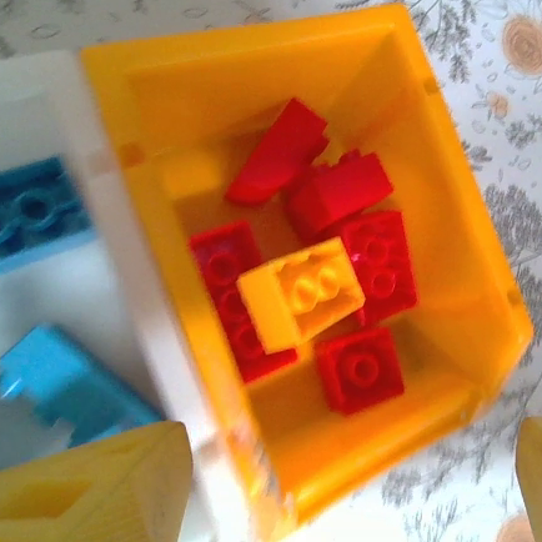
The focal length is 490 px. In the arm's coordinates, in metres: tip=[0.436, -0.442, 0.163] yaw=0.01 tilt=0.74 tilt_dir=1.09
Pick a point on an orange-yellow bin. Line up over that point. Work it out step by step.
Orange-yellow bin: pixel (466, 230)
Going straight down, the gripper lands at: (231, 393)
Error right in the image ~ 0.075 m
Error up in the image ~ 0.062 m
Image right, in the arm's axes = (cos(yaw), sin(yaw)) = (cos(0.01), sin(0.01)) = (1.000, 0.010)
Image up, in the arm's axes = (-sin(yaw), cos(yaw)) = (-0.010, 1.000)
Move = error right * image right + error up * image up = 0.075 * (1.000, 0.010) + 0.062 * (-0.010, 1.000) = (0.074, 0.063) m
Goal = tip + move = (0.436, -0.442) + (0.074, 0.063) = (0.510, -0.379) m
Distance to move = sqrt(0.074**2 + 0.063**2) = 0.097 m
Lined up before moving (within 0.02 m)? 0.097 >= 0.02, so no
